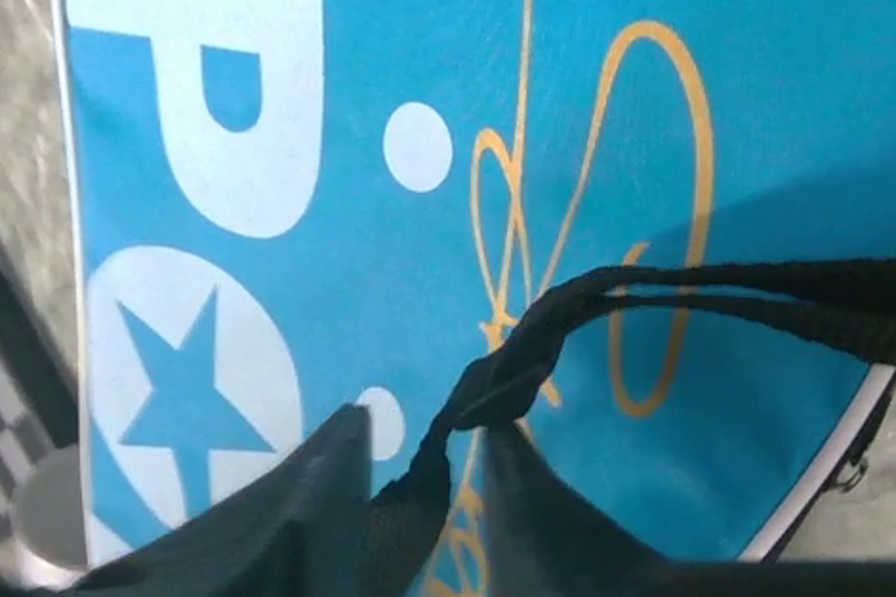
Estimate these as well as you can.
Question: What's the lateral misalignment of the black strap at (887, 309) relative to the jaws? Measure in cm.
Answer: Right: 6 centimeters

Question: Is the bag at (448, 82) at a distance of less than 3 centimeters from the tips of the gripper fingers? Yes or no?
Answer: No

